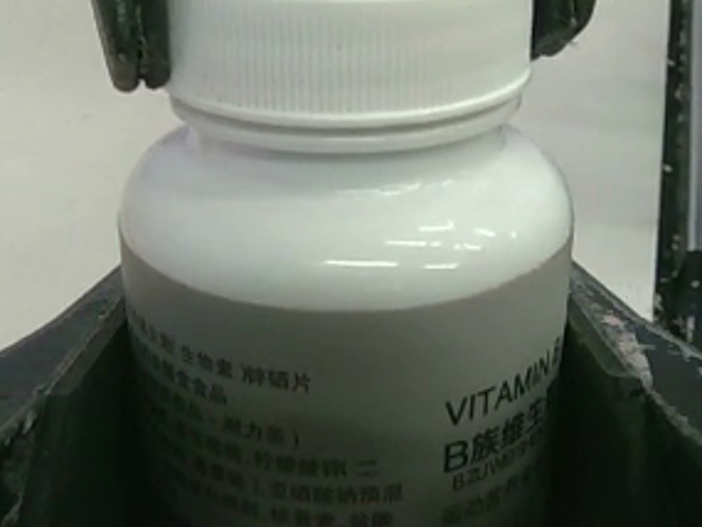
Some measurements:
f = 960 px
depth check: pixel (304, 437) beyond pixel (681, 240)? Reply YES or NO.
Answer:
NO
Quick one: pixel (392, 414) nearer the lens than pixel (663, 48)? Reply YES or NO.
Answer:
YES
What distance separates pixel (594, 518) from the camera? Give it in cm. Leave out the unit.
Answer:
10.2
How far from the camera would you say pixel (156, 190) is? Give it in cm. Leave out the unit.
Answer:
9.3
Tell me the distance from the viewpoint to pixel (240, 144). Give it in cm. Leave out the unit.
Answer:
8.6
